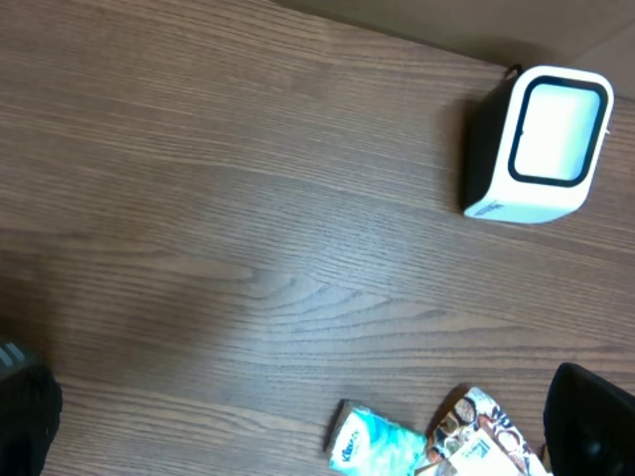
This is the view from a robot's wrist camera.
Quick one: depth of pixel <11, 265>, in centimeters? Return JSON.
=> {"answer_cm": 34.7}
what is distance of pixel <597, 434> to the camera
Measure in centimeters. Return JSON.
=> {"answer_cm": 6.8}
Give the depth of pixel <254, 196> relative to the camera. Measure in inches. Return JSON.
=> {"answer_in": 15.5}
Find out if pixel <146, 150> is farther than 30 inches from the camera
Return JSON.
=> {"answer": false}
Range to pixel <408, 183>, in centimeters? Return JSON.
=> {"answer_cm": 42.3}
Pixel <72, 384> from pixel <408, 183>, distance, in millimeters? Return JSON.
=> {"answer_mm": 354}
